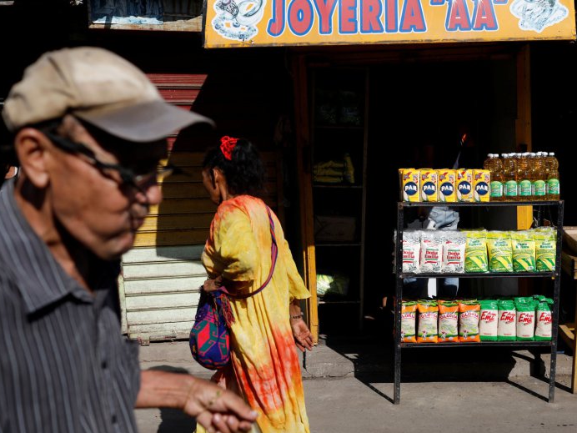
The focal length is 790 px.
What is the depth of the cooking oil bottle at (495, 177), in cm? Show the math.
Endpoints: (492, 153), (495, 199)
Actual size ≈ 35.2 cm
Size in the image = √((495 - 492)² + (199 - 153)²) = 46 px
Distance = focal length · actual size / size in the image = 790 · 35.2 / 46 = 604.5 cm
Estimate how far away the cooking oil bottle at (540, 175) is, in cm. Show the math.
Endpoints: (539, 151), (540, 198)
Actual size ≈ 35.5 cm
Size in the image = √((540 - 539)² + (198 - 151)²) = 47 px
Distance = focal length · actual size / size in the image = 790 · 35.5 / 47 = 596.7 cm
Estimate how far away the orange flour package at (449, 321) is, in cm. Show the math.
Endpoints: (448, 300), (448, 341)
Actual size ≈ 31.5 cm
Size in the image = 341 - 300 = 41 px
Distance = focal length · actual size / size in the image = 790 · 31.5 / 41 = 607.0 cm
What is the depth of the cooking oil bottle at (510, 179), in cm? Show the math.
Endpoints: (508, 153), (510, 199)
Actual size ≈ 35.2 cm
Size in the image = √((510 - 508)² + (199 - 153)²) = 46 px
Distance = focal length · actual size / size in the image = 790 · 35.2 / 46 = 604.5 cm
